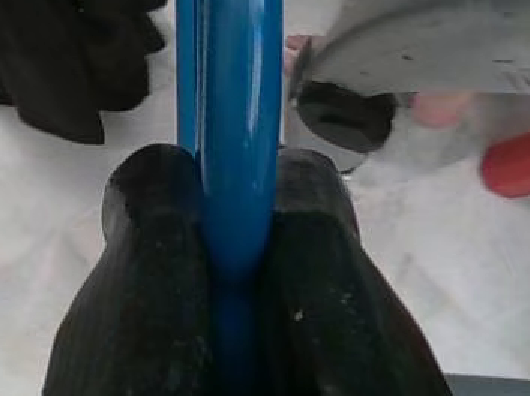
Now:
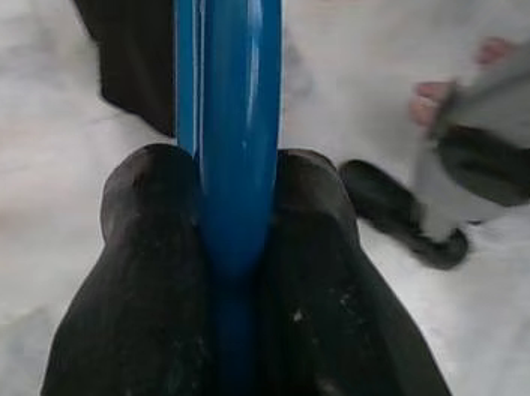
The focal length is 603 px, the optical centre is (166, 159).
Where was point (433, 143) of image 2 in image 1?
[294, 101]
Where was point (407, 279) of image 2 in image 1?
hidden
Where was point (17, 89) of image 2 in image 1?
out of view
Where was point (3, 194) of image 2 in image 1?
out of view
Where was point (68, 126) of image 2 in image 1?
out of view
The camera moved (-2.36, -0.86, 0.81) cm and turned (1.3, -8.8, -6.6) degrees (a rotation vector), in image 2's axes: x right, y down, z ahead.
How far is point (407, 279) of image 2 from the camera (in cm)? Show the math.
Same point in image 1: hidden, so can't triangulate
Depth by eye ≈ 75.7 cm
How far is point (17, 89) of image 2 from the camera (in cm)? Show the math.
Same point in image 1: out of view, so can't triangulate
Depth by eye ≈ 81.3 cm
